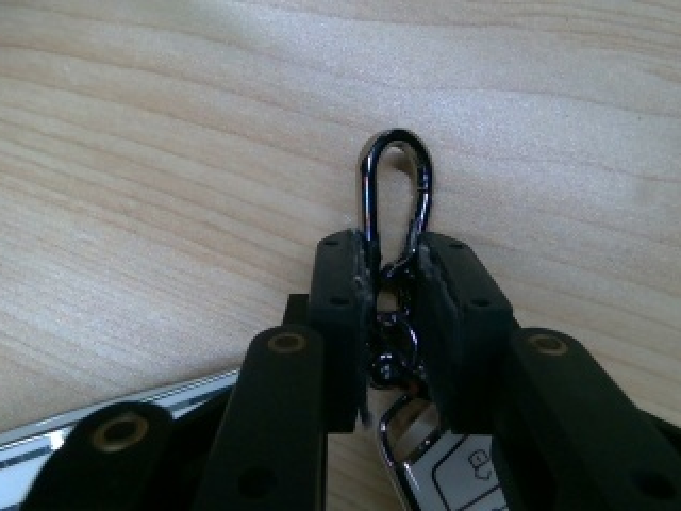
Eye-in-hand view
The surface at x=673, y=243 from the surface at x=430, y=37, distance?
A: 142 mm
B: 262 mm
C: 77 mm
C
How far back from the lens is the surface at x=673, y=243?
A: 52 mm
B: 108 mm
B
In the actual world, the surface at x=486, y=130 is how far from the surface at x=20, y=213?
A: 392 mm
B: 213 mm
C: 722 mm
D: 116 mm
D
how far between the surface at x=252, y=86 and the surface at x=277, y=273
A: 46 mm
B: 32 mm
A
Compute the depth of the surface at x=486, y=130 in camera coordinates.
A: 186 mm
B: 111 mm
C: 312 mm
B
